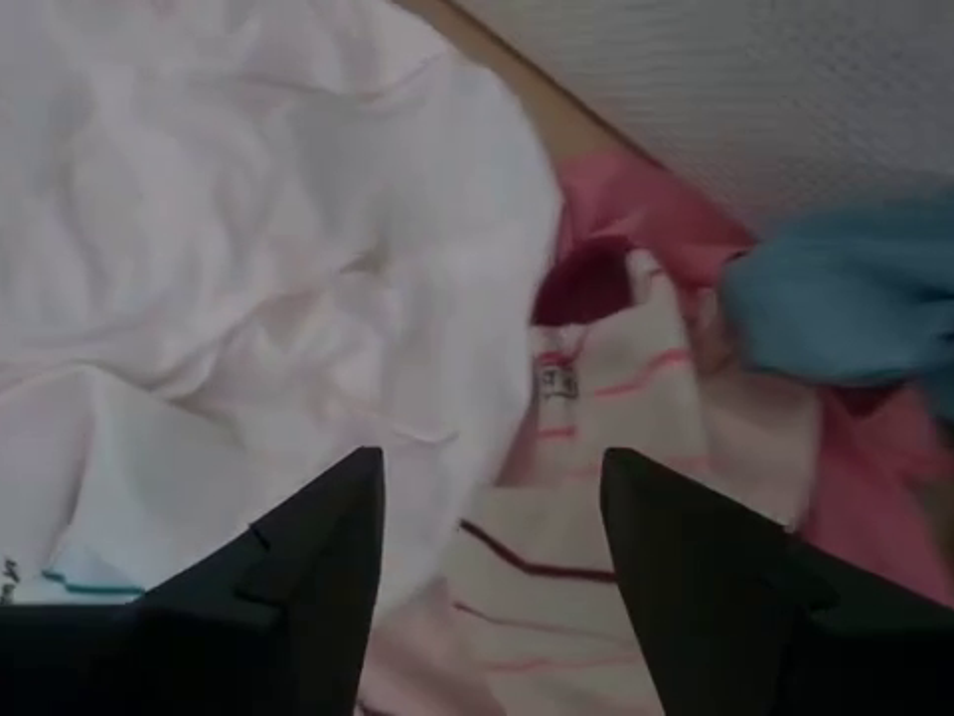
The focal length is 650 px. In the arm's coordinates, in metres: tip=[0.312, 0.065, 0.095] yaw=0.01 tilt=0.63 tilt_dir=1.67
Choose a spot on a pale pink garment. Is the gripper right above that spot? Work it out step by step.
Pale pink garment: pixel (189, 259)
Spot straight below the gripper: (486, 495)
Error right in the image ≈ -0.084 m
Error up in the image ≈ 0.067 m
Image right, in the arm's axes = (cos(yaw), sin(yaw)) = (cos(0.01), sin(0.01)) = (1.000, 0.010)
Image up, in the arm's axes = (-sin(yaw), cos(yaw)) = (-0.010, 1.000)
Move = error right * image right + error up * image up = -0.084 * (1.000, 0.010) + 0.067 * (-0.010, 1.000) = (-0.085, 0.066) m
Goal = tip + move = (0.312, 0.065) + (-0.085, 0.066) = (0.227, 0.131) m
Length of the move = sqrt((-0.085)^2 + 0.066^2) = 0.108 m
Lined up (within 0.02 m)? 0.108 >= 0.02, so no
